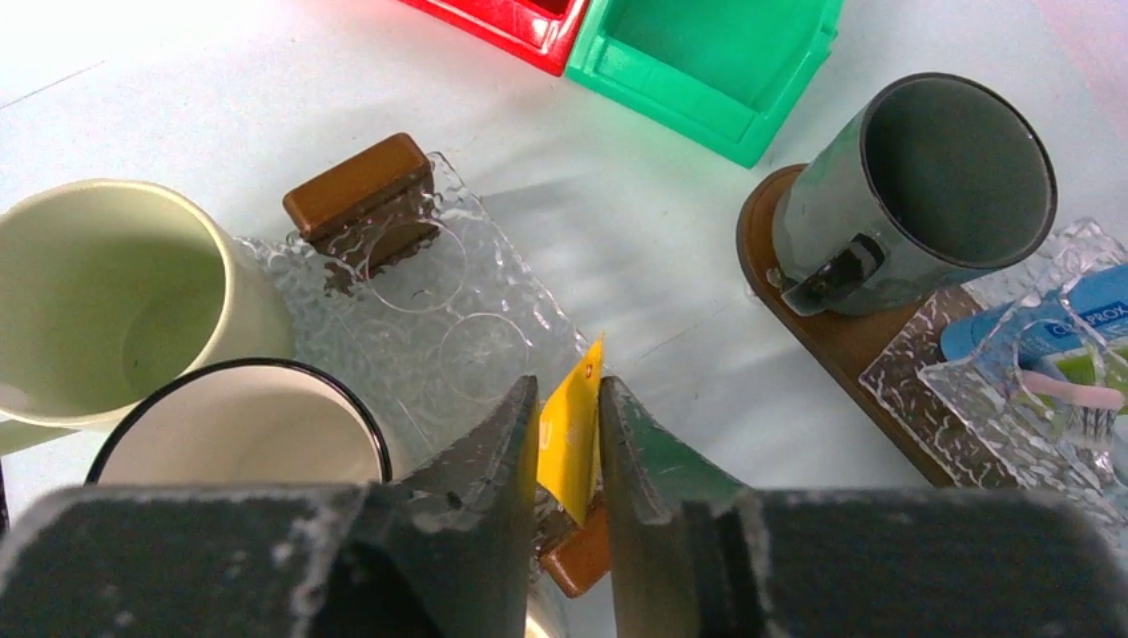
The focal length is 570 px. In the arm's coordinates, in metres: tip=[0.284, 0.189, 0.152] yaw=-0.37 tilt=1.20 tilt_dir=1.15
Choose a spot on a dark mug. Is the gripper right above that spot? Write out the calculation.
Dark mug: at (931, 186)
Going straight down, the gripper lands at: (530, 441)
Gap right in the picture ≈ 0.191 m
Gap up in the picture ≈ 0.121 m
Picture right, in the arm's axes = (cos(yaw), sin(yaw)) = (cos(-0.37), sin(-0.37)) = (0.932, -0.362)
Picture up, in the arm's axes = (-sin(yaw), cos(yaw)) = (0.362, 0.932)
Move = gap right × picture right + gap up × picture up = 0.191 × (0.932, -0.362) + 0.121 × (0.362, 0.932) = (0.222, 0.044) m
Goal = tip + move = (0.284, 0.189) + (0.222, 0.044) = (0.506, 0.233) m
Distance to move = √(0.222² + 0.044²) = 0.226 m
Lined up (within 0.02 m)? 0.226 ≥ 0.02, so no
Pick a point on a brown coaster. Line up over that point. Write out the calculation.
Brown coaster: at (825, 334)
Going straight down, the gripper lands at: (530, 441)
Gap right in the picture ≈ 0.154 m
Gap up in the picture ≈ 0.057 m
Picture right, in the arm's axes = (cos(yaw), sin(yaw)) = (cos(-0.37), sin(-0.37)) = (0.932, -0.362)
Picture up, in the arm's axes = (-sin(yaw), cos(yaw)) = (0.362, 0.932)
Move = gap right × picture right + gap up × picture up = 0.154 × (0.932, -0.362) + 0.057 × (0.362, 0.932) = (0.164, -0.003) m
Goal = tip + move = (0.284, 0.189) + (0.164, -0.003) = (0.448, 0.186) m
Distance to move = √(0.164² + (-0.003)²) = 0.164 m
Lined up before the move (within 0.02 m)? 0.164 ≥ 0.02, so no
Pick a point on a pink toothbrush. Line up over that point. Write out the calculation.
Pink toothbrush: at (1064, 394)
Going straight down, the gripper lands at: (530, 441)
Gap right in the picture ≈ 0.190 m
Gap up in the picture ≈ 0.010 m
Picture right, in the arm's axes = (cos(yaw), sin(yaw)) = (cos(-0.37), sin(-0.37)) = (0.932, -0.362)
Picture up, in the arm's axes = (-sin(yaw), cos(yaw)) = (0.362, 0.932)
Move = gap right × picture right + gap up × picture up = 0.190 × (0.932, -0.362) + 0.010 × (0.362, 0.932) = (0.181, -0.059) m
Goal = tip + move = (0.284, 0.189) + (0.181, -0.059) = (0.465, 0.130) m
Distance to move = √(0.181² + (-0.059)²) = 0.190 m
Lined up before the move (within 0.02 m)? 0.190 ≥ 0.02, so no
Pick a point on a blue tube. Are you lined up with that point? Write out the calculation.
Blue tube: at (1094, 313)
Going straight down, the gripper lands at: (530, 441)
Gap right in the picture ≈ 0.215 m
Gap up in the picture ≈ 0.044 m
Picture right, in the arm's axes = (cos(yaw), sin(yaw)) = (cos(-0.37), sin(-0.37)) = (0.932, -0.362)
Picture up, in the arm's axes = (-sin(yaw), cos(yaw)) = (0.362, 0.932)
Move = gap right × picture right + gap up × picture up = 0.215 × (0.932, -0.362) + 0.044 × (0.362, 0.932) = (0.216, -0.037) m
Goal = tip + move = (0.284, 0.189) + (0.216, -0.037) = (0.500, 0.152) m
Distance to move = √(0.216² + (-0.037)²) = 0.219 m
Lined up (within 0.02 m)? 0.219 ≥ 0.02, so no
